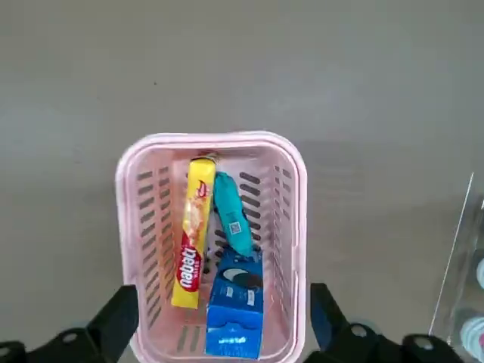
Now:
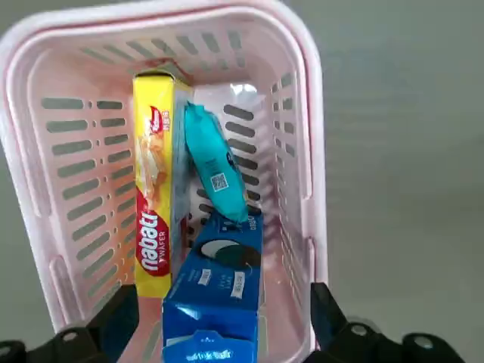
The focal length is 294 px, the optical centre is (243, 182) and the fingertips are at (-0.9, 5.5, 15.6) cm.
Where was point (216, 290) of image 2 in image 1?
[237, 300]
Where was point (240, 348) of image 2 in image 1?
[252, 335]
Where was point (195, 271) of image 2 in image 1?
[223, 288]
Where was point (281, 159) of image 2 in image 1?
[279, 216]
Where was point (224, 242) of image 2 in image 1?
[238, 270]
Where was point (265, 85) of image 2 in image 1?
[269, 161]
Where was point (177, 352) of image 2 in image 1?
[214, 337]
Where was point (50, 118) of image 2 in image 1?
[139, 186]
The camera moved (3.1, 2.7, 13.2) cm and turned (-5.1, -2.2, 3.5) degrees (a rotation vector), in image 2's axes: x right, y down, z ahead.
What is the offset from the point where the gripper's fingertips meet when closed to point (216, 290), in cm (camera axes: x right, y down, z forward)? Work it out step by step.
In image 1: (237, 300)
Lens distortion: small
Corrected for the turn = (237, 300) rotated by (5.1, 2.2, -3.5) degrees = (255, 270)
Shift in x = 255 - 216 = 39 px
Pixels from centre = 255 - 243 = 12 px
Depth = (focal length × move right - pixels from centre × move ahead) / shift = (294 × 3.1 - 12 × 13.2) / 39 = (911.4 - 158.4) / 39 = 753 / 39 = 19.3 cm
Right of the camera = (x - centre x) × depth / focal length = (216 - 243) × 19.3 / 294 = -1.8 cm
Down from the camera = (y - centre y) × depth / focal length = (290 - 182) × 19.3 / 294 = 7.1 cm
From the fingertips = (right, down, depth) - fingertips = (-1.8, 7.1, 19.3) - (-0.9, 5.5, 15.6) = (-0.9, 1.6, 3.7) cm
Between the fingers? no
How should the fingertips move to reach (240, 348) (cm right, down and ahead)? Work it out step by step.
In image 1: (252, 335)
Lens distortion: small
Corrected for the turn = (252, 335) rotated by (5.1, 2.2, -3.5) degrees = (271, 302)
Shift in y = 302 - 348 = -46 px
Pixels from centre = 302 - 182 = 120 px
Depth = (focal length × move down - pixels from centre × move ahead) / shift = (294 × 2.7 - 120 × 13.2) / (-46) = (793.8 - 1584) / (-46) = -790.2 / (-46) = 17.2 cm
Right of the camera = (x - centre x) × depth / focal length = (240 - 243) × 17.2 / 294 = -0.2 cm
Down from the camera = (y - centre y) × depth / focal length = (348 - 182) × 17.2 / 294 = 9.7 cm
From the fingertips = (right, down, depth) - fingertips = (-0.2, 9.7, 17.2) - (-0.9, 5.5, 15.6) = (0.7, 4.2, 1.6) cm
Between the fingers? no
